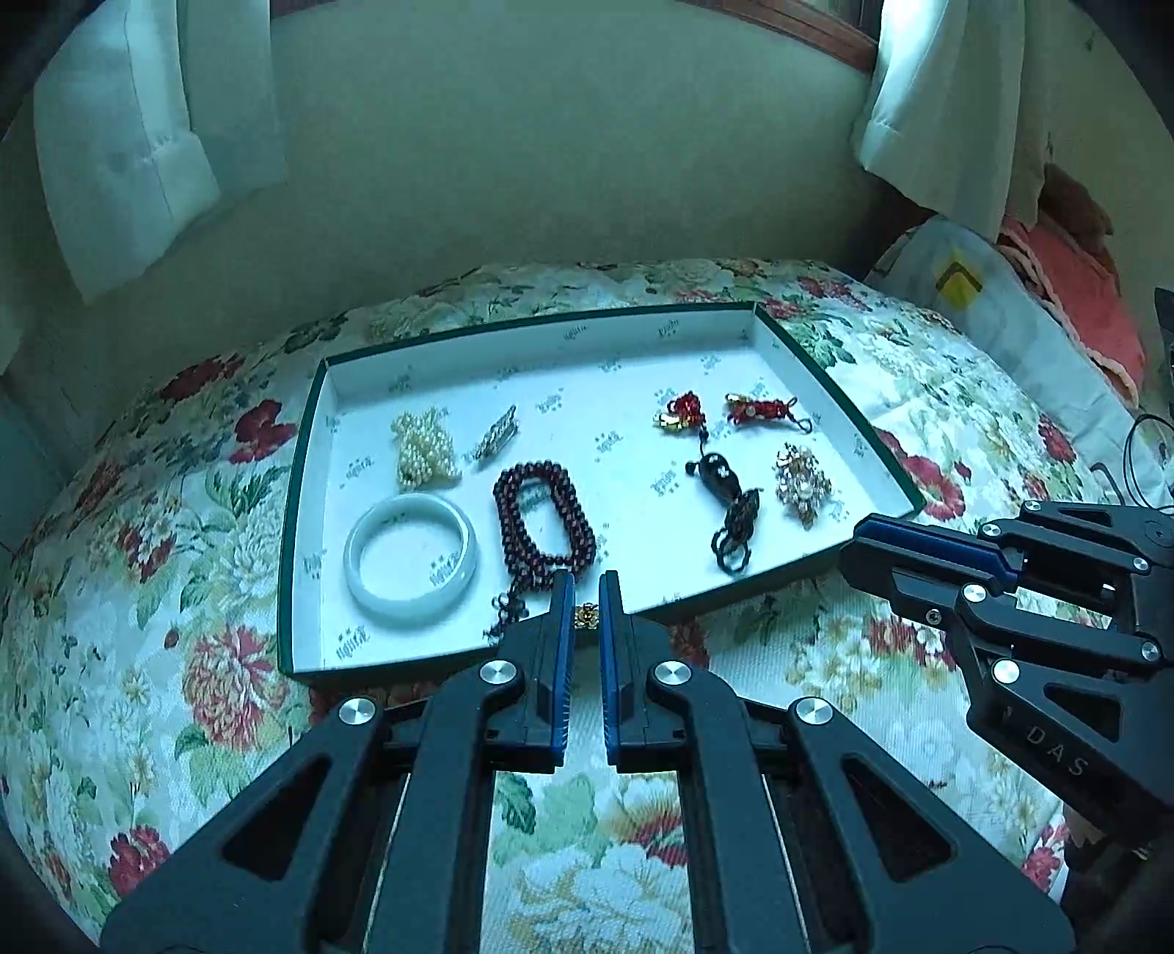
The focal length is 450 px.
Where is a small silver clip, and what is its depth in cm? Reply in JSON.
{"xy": [495, 436], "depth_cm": 26.3}
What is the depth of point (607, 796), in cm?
14.9
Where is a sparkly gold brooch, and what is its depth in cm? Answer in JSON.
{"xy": [803, 484], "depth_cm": 23.7}
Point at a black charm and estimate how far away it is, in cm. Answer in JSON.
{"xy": [717, 469], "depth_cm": 24.4}
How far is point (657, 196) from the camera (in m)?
0.503
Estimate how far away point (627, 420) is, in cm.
28.6
